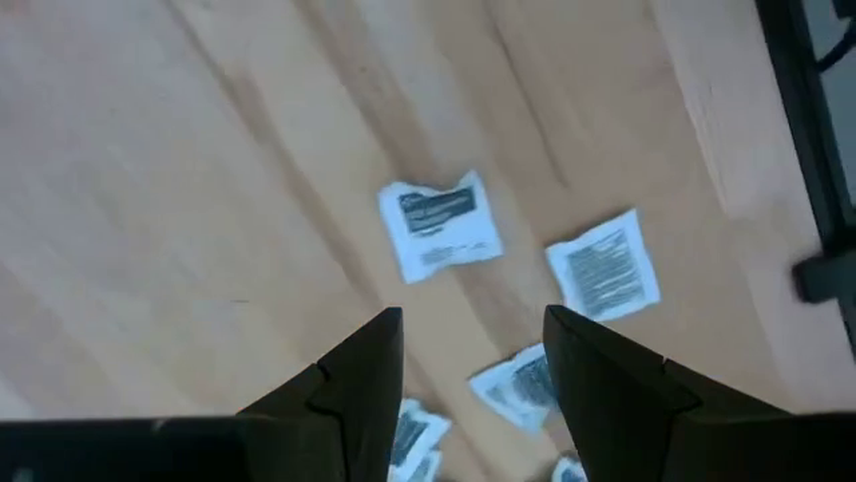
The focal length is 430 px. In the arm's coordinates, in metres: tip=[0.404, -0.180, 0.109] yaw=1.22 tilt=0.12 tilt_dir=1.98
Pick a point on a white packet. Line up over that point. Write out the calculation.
White packet: at (442, 228)
Where the gripper would land: (433, 227)
Gap right in the image ≈ 0.003 m
Gap up in the image ≈ 0.000 m
Image right, in the arm's axes = (cos(yaw), sin(yaw)) = (cos(1.22), sin(1.22)) = (0.344, 0.939)
Image up, in the arm's axes = (-sin(yaw), cos(yaw)) = (-0.939, 0.344)
Move = gap right · image right + gap up · image up = 0.003 · (0.344, 0.939) + 0.000 · (-0.939, 0.344) = (0.001, 0.003) m
Target = tip + move = (0.404, -0.180) + (0.001, 0.003) = (0.405, -0.177) m
Distance to move = √(0.001² + 0.003²) = 0.003 m
Lined up already (within 0.02 m)? 0.003 < 0.02, so yes
